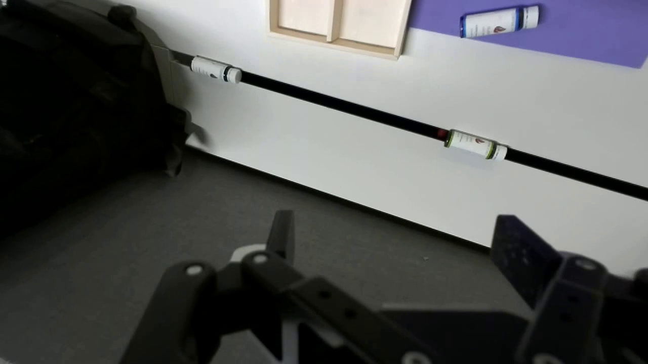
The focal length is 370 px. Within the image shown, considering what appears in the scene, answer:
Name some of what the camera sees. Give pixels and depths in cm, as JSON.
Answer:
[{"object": "purple mat", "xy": [582, 38], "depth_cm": 40.8}, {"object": "white table", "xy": [324, 136], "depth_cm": 58.8}, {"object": "light-wood tray", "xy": [355, 46], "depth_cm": 48.6}]

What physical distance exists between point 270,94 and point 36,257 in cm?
38.9

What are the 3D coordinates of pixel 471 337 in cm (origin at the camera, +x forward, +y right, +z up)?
(8.7, 3.4, -3.6)

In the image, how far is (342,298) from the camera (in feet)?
0.30

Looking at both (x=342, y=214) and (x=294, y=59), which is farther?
(x=342, y=214)

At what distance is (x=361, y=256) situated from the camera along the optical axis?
0.57 m

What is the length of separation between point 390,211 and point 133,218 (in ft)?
1.33

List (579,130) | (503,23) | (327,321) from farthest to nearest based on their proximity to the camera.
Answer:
1. (579,130)
2. (503,23)
3. (327,321)

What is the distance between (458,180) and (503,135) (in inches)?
3.65

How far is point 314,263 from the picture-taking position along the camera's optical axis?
0.55 metres

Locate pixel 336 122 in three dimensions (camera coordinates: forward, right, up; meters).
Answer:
(0.567, 0.016, 0.094)

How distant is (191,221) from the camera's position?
0.58 metres

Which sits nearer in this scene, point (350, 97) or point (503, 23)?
point (503, 23)

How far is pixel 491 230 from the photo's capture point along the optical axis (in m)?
0.59

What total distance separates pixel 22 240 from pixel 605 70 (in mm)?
767

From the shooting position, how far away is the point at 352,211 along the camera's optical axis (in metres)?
0.65

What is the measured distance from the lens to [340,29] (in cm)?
48.9

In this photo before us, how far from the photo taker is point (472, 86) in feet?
1.55
